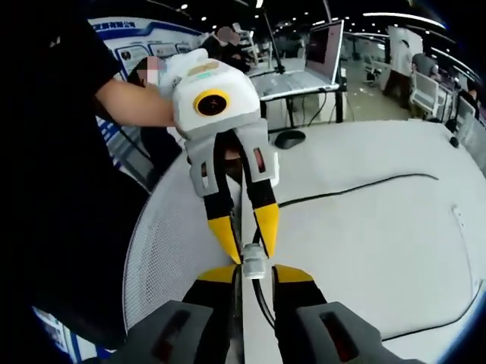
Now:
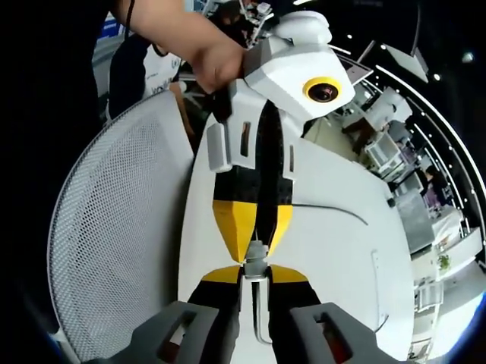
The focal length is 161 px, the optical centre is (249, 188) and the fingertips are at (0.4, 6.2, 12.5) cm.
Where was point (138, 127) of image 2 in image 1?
[175, 183]
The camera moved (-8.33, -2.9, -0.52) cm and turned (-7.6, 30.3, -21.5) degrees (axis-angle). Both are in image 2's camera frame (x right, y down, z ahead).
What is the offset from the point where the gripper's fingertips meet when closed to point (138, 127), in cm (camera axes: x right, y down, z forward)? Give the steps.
Match in image 1: (175, 183)
Lens distortion: too large to triangulate
Depth ≈ 17.4 cm
Right of the camera ≈ -15.6 cm
Down from the camera ≈ -8.6 cm
From the fingertips = (right, down, depth) - fingertips = (-15.6, -8.6, 17.4) - (0.4, 6.2, 12.5) = (-16.0, -14.8, 4.9) cm
Between the fingers? no
